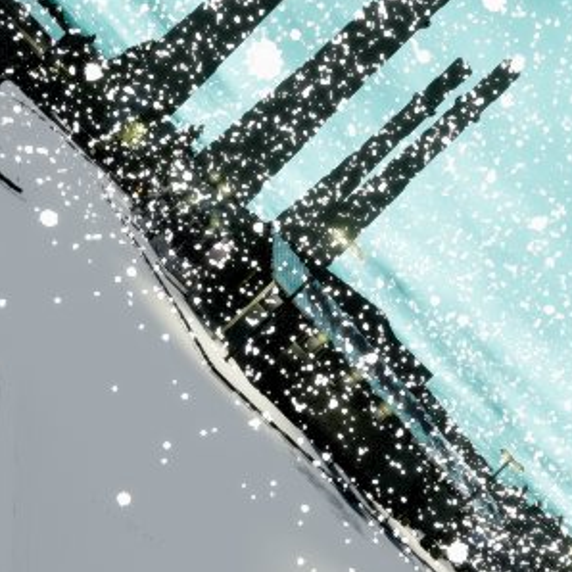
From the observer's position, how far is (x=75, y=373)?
44.7ft

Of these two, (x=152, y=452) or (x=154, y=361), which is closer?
(x=152, y=452)

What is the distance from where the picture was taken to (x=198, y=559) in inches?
432

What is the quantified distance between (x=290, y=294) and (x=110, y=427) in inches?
1045

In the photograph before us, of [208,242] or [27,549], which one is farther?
[208,242]

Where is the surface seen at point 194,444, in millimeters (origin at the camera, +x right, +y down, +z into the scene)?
(-2594, 4557, 17020)

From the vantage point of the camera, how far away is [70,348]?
14.7 m

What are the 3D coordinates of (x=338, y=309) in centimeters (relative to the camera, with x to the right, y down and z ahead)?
(400, 207, 4685)

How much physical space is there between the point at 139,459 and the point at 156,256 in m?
41.0

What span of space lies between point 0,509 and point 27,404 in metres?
3.76

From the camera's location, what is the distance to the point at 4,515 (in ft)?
22.3

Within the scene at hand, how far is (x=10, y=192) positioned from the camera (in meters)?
23.7

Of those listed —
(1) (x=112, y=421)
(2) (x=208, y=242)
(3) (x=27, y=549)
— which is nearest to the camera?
(3) (x=27, y=549)

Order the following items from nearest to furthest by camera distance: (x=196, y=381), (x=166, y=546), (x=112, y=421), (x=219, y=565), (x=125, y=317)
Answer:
(x=166, y=546), (x=219, y=565), (x=112, y=421), (x=125, y=317), (x=196, y=381)

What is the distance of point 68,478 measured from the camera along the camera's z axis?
9.41 m

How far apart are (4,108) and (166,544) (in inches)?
1591

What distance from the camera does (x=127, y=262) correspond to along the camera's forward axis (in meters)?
36.1

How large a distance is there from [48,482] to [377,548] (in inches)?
957

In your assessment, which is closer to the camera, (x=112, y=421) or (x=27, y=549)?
(x=27, y=549)

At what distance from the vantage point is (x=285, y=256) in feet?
139

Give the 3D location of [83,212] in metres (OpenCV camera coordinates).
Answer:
(-12.10, -4.18, 37.33)

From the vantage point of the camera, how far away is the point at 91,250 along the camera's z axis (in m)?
28.7

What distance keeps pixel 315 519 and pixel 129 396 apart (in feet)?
34.9
